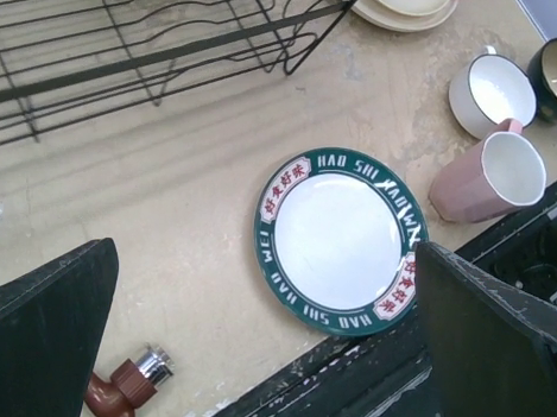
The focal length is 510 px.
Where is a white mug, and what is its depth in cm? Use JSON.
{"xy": [491, 93], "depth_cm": 64.9}
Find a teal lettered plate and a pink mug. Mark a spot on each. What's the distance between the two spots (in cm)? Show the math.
Teal lettered plate: pixel (340, 226), depth ≈ 55.8 cm
Pink mug: pixel (491, 182), depth ≈ 50.9 cm
Offset in the image plane ≈ 15.4 cm
Depth offset = 55.8 - 50.9 = 4.9 cm
Distance = √(offset in the image plane² + depth offset²) = √(15.4² + 4.9²) = 16.2 cm
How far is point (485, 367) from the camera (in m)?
0.095
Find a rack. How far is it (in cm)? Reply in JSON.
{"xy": [81, 21], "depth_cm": 54.8}
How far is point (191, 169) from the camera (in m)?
0.533
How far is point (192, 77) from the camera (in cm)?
56.8
